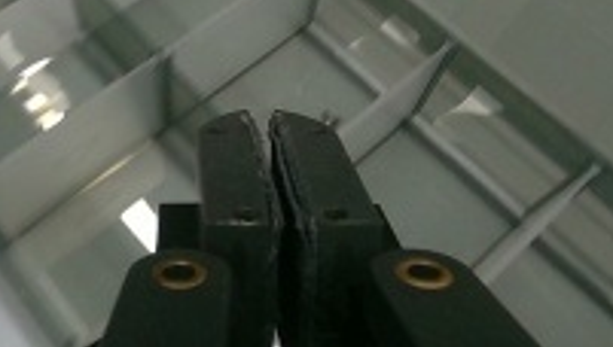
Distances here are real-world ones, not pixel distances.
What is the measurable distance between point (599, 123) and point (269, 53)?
0.109 meters

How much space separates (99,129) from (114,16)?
3.5 cm

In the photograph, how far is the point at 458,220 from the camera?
21.0cm

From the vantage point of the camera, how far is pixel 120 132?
7.37 inches

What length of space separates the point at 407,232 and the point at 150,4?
0.382ft

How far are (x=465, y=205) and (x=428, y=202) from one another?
1.1cm

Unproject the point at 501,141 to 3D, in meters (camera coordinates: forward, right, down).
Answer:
(0.220, 0.060, -0.011)

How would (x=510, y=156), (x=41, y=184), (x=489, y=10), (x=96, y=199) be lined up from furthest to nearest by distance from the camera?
(x=489, y=10) > (x=510, y=156) > (x=96, y=199) > (x=41, y=184)

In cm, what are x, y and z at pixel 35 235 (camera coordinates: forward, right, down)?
(18.9, -8.0, 1.9)

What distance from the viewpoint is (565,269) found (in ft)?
0.684

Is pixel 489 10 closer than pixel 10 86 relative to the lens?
No

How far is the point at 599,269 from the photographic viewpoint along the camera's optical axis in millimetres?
210

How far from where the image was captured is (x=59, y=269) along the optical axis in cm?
18.6

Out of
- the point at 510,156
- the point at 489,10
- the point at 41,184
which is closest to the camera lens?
the point at 41,184

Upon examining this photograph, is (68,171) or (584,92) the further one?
(584,92)

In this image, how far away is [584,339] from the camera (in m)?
0.201

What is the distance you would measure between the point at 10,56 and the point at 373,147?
0.119 meters

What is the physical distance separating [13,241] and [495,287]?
0.140 m

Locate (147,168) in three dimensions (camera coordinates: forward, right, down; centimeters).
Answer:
(20.3, -5.0, -0.1)

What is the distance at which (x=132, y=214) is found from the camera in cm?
19.6

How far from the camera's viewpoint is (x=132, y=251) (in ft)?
0.629

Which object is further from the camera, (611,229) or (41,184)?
(611,229)

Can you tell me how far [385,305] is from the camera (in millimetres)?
65
